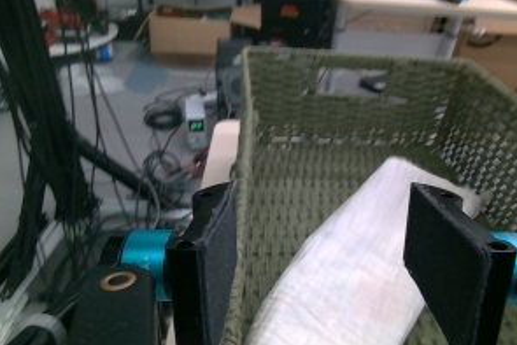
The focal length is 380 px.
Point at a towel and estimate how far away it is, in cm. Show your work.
Location: (335, 291)
Edge pixels: (295, 256), (414, 320)
Size in pixels = √((414 − 295)² + (320 − 256)²) = 135 px
Actual size ≈ 9.6 cm
Distance = focal length × actual size / size in pixels = 380 × 9.6 / 135 = 27.0 cm
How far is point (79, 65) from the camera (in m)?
2.322
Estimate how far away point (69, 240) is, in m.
1.035
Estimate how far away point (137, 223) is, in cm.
123.2
